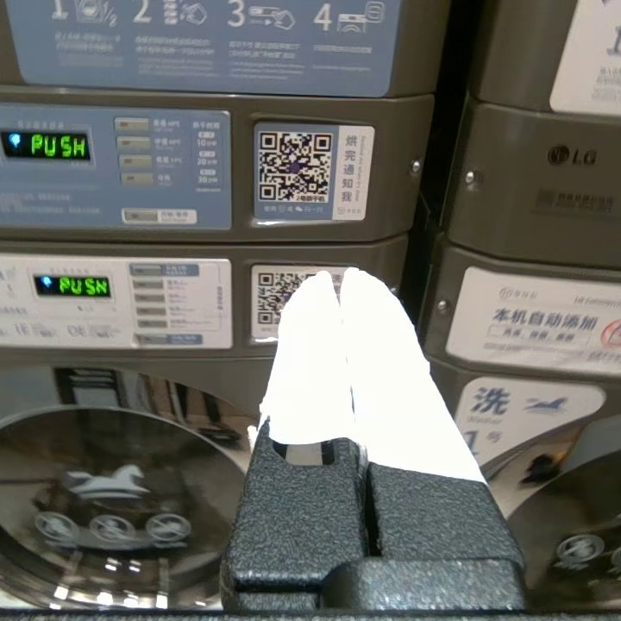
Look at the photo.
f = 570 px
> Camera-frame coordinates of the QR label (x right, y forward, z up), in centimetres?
0.2, 47.8, 13.3
